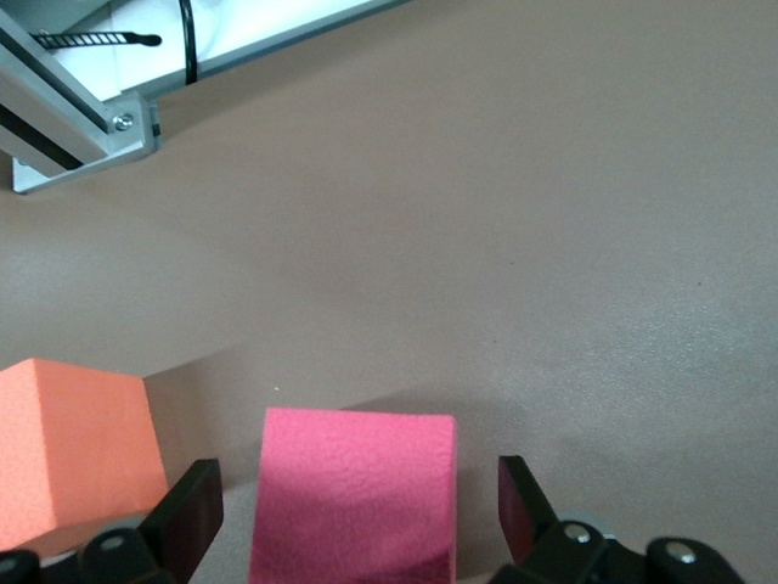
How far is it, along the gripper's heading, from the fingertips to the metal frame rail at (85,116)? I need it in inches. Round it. About 4 in
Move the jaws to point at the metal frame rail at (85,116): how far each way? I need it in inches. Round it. 6 in to the left and 6 in up
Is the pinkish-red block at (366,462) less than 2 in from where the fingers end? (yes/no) Yes
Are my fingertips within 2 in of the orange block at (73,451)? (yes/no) No
